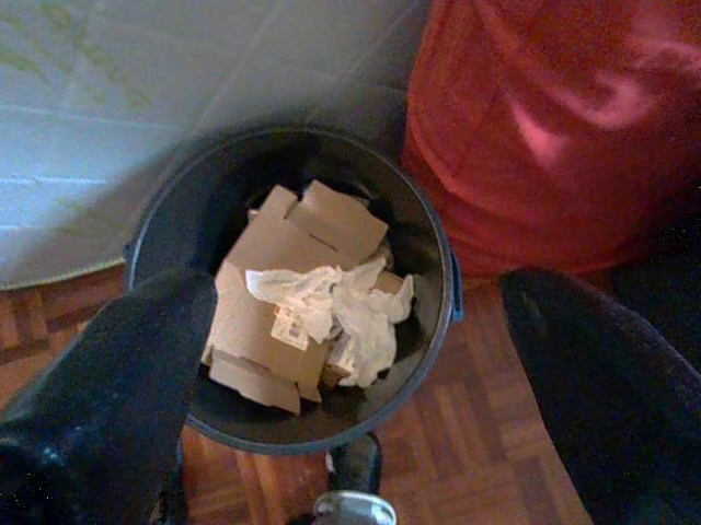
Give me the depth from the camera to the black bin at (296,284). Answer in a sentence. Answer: Looking through the camera, the black bin at (296,284) is about 46cm away.
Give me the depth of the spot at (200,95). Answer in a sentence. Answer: Looking through the camera, the spot at (200,95) is about 34cm away.
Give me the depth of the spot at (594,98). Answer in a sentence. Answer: Looking through the camera, the spot at (594,98) is about 23cm away.
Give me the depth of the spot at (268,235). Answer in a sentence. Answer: Looking through the camera, the spot at (268,235) is about 47cm away.
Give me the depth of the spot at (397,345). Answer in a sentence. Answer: Looking through the camera, the spot at (397,345) is about 47cm away.
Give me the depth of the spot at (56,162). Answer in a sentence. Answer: Looking through the camera, the spot at (56,162) is about 36cm away.
